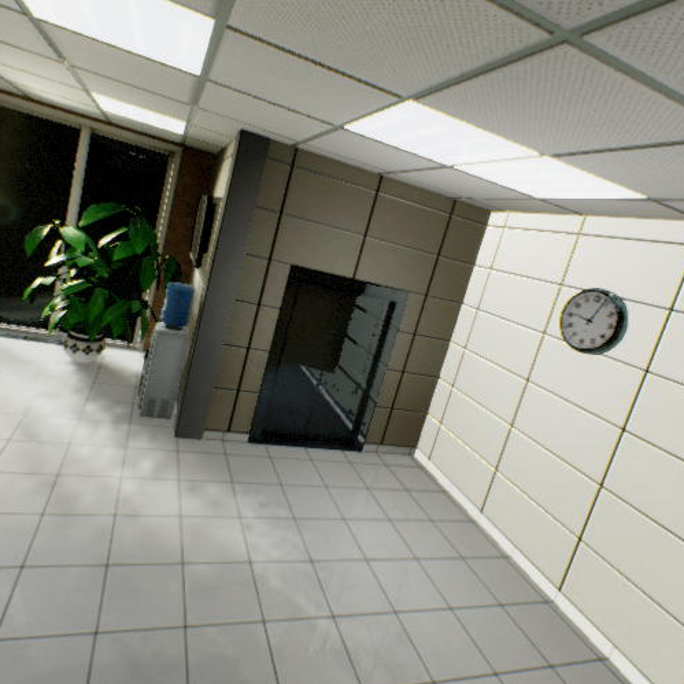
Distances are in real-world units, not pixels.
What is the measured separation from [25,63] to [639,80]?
14.9 ft

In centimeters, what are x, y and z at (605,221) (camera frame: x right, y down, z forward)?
(236, -111, 408)

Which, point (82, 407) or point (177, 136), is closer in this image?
point (82, 407)

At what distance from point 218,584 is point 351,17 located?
3.41 m

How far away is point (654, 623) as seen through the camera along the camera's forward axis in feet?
11.2

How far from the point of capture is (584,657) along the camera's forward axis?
11.8ft

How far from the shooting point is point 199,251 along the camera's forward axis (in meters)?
4.95

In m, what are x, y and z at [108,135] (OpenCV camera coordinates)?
(-3.42, -3.04, 5.94)

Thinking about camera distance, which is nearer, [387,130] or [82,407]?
[387,130]

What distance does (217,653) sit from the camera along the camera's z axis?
268cm

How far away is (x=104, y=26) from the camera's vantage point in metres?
2.18

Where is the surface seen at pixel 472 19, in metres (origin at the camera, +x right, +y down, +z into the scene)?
(0.43, -1.07, 1.40)

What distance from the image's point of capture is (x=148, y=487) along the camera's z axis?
386cm

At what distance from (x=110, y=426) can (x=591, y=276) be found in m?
4.97

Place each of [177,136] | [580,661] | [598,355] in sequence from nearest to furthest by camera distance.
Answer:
[580,661], [598,355], [177,136]

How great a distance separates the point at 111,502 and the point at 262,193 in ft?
10.2

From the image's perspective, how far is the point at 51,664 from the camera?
2.33 metres

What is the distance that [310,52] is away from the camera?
1930 mm

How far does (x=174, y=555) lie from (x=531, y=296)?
4049 mm

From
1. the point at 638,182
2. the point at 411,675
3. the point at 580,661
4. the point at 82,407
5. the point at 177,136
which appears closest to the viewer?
the point at 638,182

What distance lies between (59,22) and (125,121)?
3455 mm

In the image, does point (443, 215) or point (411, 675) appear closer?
point (411, 675)

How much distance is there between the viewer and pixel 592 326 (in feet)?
13.1
